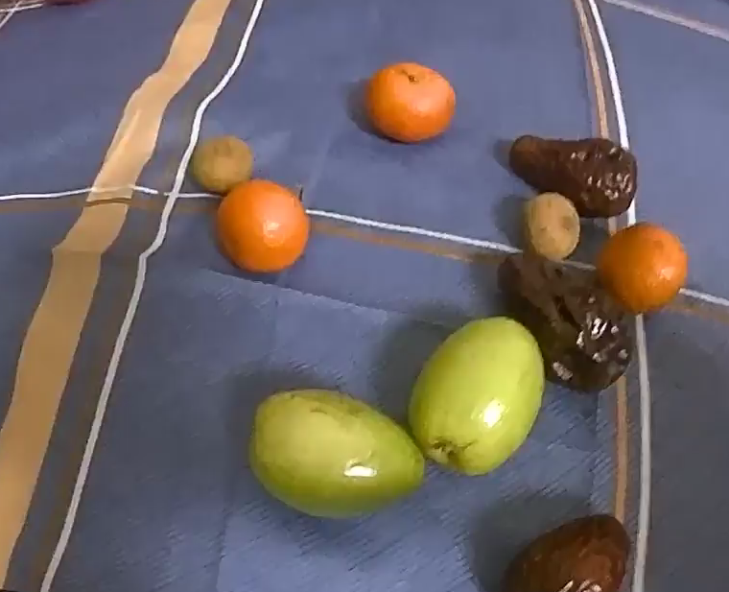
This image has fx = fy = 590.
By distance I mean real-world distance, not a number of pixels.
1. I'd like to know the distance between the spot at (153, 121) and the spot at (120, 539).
20.7 centimeters
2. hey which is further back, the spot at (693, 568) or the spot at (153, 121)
the spot at (153, 121)
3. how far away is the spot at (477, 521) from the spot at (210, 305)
12.7 centimeters
